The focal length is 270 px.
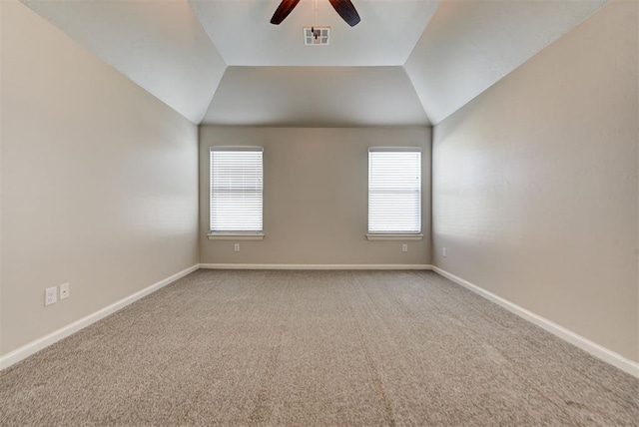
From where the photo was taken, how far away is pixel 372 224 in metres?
4.43

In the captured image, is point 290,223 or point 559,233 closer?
point 559,233

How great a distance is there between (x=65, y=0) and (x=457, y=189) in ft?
13.7

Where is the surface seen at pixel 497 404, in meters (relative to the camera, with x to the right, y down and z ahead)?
(0.89, 0.95, 1.36)

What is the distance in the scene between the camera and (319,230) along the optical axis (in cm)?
440

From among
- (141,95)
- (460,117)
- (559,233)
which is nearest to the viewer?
(559,233)

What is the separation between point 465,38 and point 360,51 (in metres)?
1.16

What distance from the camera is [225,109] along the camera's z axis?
409 cm

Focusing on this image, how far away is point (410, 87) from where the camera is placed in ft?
12.6

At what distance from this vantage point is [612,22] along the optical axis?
1.72 metres

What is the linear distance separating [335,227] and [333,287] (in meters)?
1.22

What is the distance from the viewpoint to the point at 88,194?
89.4 inches

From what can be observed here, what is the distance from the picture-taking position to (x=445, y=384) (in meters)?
1.51

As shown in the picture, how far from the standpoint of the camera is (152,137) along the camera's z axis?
10.3 ft

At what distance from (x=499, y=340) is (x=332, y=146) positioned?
3314mm

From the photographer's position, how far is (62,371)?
5.31ft

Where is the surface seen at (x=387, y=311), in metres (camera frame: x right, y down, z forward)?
(0.65, 0.94, 2.60)

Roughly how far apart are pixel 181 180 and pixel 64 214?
1832 mm

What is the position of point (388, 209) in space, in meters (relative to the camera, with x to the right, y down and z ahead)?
(1.13, -0.07, 4.43)

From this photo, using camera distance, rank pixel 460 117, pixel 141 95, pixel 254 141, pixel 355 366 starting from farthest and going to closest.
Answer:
pixel 254 141 > pixel 460 117 > pixel 141 95 > pixel 355 366

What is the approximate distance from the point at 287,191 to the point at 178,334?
2680mm

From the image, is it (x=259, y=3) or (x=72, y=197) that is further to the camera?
(x=259, y=3)
